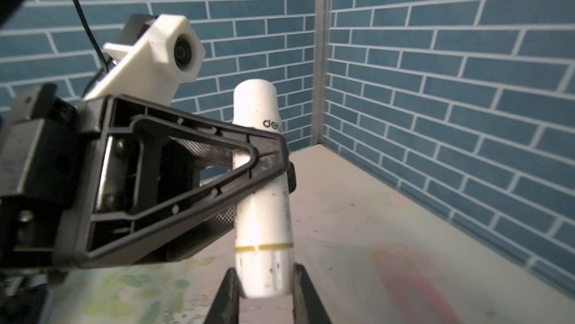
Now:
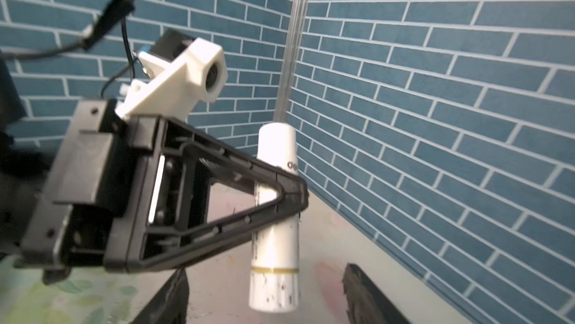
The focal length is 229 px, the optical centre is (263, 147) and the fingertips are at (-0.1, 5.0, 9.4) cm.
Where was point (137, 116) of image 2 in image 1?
[89, 101]
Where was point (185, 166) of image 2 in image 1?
[142, 145]
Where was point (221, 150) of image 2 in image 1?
[180, 120]
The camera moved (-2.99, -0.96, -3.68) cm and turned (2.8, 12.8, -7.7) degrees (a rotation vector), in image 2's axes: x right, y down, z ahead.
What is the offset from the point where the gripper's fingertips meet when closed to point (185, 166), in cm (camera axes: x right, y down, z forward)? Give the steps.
In image 1: (142, 145)
Lens distortion: small
Corrected for the turn = (142, 145) rotated by (-2.8, -12.8, 7.7) degrees = (68, 134)
Parallax in x = 68 − 185 = -117 px
Pixels from centre = 68 − 263 = -195 px
Depth = (focal length × move right − pixels from centre × move ahead) ÷ parallax = (229 × (-2.99) − (-195) × (-3.68)) ÷ (-117) = (-684.71 − 717.6) ÷ (-117) = -1402.31 ÷ (-117) = 12.0 cm
Right of the camera = (x − centre x) × depth ÷ focal length = (185 − 263) × 12.0 ÷ 229 = -4.1 cm
Down from the camera = (y − centre y) × depth ÷ focal length = (166 − 147) × 12.0 ÷ 229 = 1.0 cm
Offset = (right, down, depth) − fingertips = (-4.1, 1.0, 12.0) − (-0.1, 5.0, 9.4) = (-4.0, -4.0, 2.6) cm
Would closing now pinch that exact spot? no
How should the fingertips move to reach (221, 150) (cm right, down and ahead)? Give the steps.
In image 1: (180, 120)
Lens distortion: small
Corrected for the turn = (180, 120) rotated by (-2.8, -12.8, 7.7) degrees = (121, 113)
Parallax in x = 121 − 221 = -100 px
Pixels from centre = 121 − 263 = -142 px
Depth = (focal length × move right − pixels from centre × move ahead) ÷ parallax = (229 × (-2.99) − (-142) × (-3.68)) ÷ (-100) = (-684.71 − 522.56) ÷ (-100) = -1207.27 ÷ (-100) = 12.1 cm
Right of the camera = (x − centre x) × depth ÷ focal length = (221 − 263) × 12.1 ÷ 229 = -2.2 cm
Down from the camera = (y − centre y) × depth ÷ focal length = (150 − 147) × 12.1 ÷ 229 = 0.2 cm
Offset = (right, down, depth) − fingertips = (-2.2, 0.2, 12.1) − (-0.1, 5.0, 9.4) = (-2.1, -4.8, 2.7) cm
Would closing now pinch that exact spot? no
